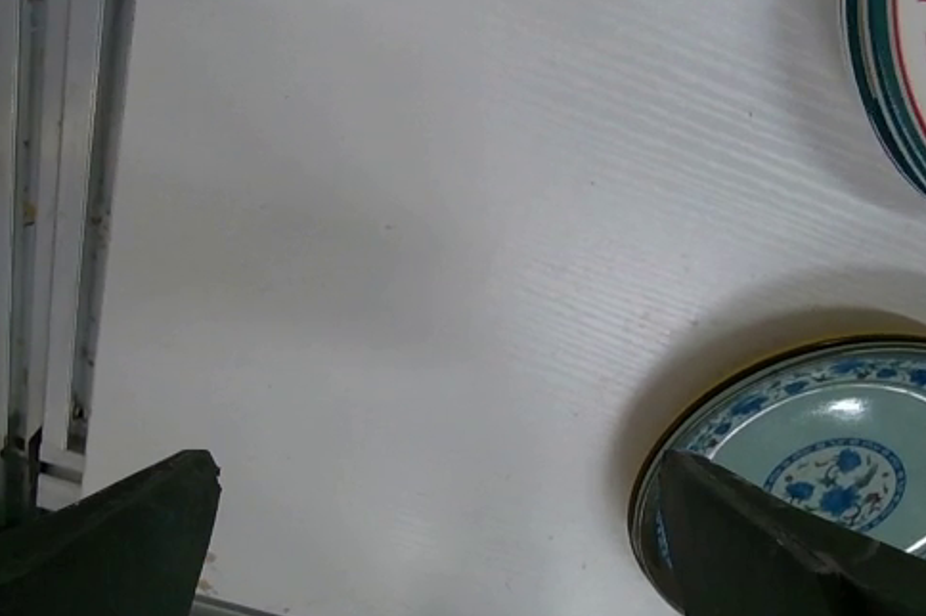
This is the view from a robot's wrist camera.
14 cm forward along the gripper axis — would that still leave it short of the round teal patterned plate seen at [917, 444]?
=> no
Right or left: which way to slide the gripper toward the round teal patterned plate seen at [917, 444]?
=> right
